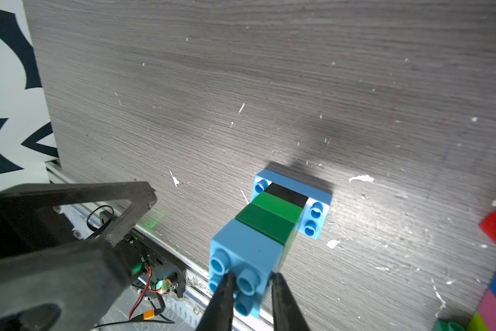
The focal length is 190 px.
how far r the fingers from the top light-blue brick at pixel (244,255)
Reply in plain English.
The straight-line distance between the gripper tips and the top light-blue brick at pixel (244,255) is 1.6 centimeters.
